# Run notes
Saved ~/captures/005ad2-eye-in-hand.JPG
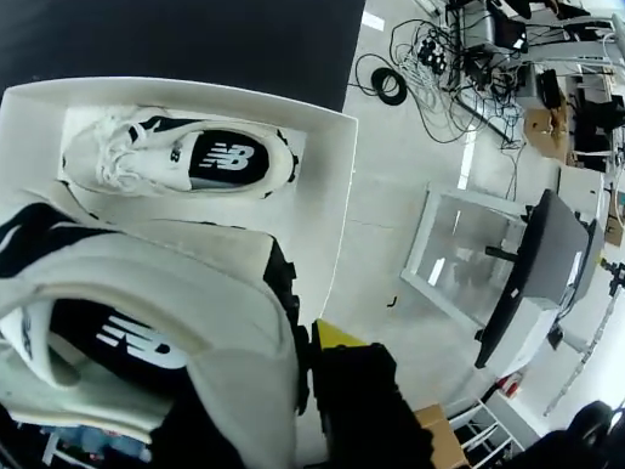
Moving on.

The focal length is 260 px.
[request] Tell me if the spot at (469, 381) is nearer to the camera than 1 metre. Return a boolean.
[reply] False
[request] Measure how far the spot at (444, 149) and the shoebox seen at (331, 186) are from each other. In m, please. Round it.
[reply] 1.4
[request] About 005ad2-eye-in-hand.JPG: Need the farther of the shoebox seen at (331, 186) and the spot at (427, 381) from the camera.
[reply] spot at (427, 381)
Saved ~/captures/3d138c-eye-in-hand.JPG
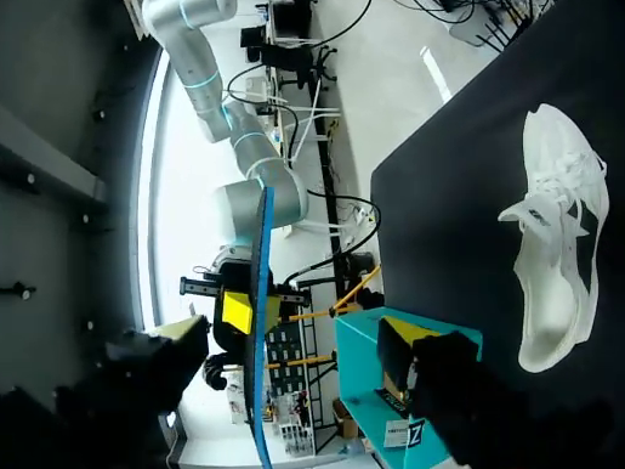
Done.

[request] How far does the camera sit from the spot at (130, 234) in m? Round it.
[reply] 2.5
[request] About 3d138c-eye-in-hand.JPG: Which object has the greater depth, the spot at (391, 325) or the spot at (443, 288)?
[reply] spot at (443, 288)
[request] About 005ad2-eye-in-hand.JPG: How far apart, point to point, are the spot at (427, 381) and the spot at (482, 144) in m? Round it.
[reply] 2.1
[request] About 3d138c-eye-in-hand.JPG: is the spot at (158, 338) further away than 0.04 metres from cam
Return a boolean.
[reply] True
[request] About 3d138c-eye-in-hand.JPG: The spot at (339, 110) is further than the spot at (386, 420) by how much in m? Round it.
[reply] 2.4
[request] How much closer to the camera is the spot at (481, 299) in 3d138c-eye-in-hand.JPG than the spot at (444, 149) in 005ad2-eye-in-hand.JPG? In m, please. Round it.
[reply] 0.9
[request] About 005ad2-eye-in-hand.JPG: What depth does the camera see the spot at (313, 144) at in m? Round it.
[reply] 0.3
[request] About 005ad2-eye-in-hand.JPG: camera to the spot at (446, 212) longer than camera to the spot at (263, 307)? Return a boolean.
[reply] True
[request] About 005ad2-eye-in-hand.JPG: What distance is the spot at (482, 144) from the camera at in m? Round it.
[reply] 1.4
